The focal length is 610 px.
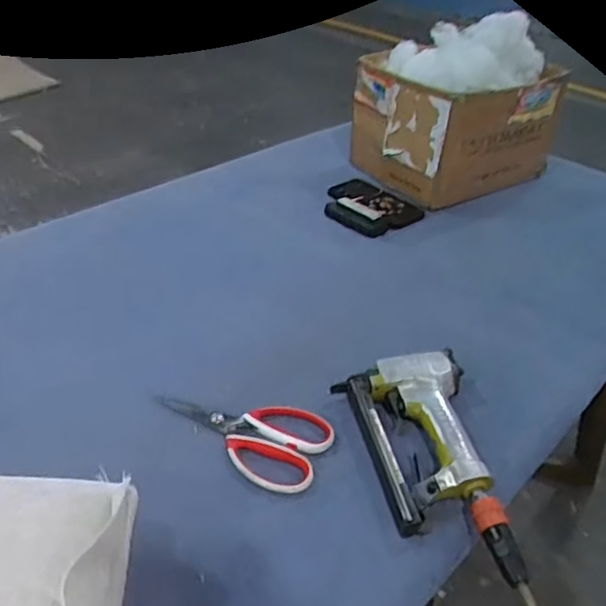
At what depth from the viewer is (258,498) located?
55.8 cm

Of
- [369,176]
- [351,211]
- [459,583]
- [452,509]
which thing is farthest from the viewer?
[459,583]

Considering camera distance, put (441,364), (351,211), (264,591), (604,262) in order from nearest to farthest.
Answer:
(264,591), (441,364), (604,262), (351,211)

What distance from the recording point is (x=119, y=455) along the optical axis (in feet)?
1.922

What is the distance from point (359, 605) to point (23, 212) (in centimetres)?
227.2

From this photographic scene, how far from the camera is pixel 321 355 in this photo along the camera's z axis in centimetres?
74.2

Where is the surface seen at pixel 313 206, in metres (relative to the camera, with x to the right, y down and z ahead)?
(0.016, -0.154, 0.978)

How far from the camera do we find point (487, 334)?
0.737 m

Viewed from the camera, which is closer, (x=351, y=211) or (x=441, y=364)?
(x=441, y=364)

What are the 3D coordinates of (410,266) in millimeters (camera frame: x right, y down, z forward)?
(156, -54, 893)

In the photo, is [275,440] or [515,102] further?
[515,102]

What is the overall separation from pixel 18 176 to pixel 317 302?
7.280 feet

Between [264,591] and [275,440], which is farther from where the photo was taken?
[275,440]

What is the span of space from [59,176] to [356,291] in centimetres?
213.5

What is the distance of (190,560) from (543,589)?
3.494ft

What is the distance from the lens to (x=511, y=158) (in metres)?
1.051

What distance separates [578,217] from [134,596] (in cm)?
86.5

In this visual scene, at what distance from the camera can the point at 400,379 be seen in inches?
25.46

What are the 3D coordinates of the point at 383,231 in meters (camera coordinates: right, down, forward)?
(0.126, -0.112, 0.960)

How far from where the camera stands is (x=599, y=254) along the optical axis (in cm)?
89.3

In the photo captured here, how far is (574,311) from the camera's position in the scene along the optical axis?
0.751m

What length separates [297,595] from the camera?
497mm

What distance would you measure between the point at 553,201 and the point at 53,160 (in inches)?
89.71
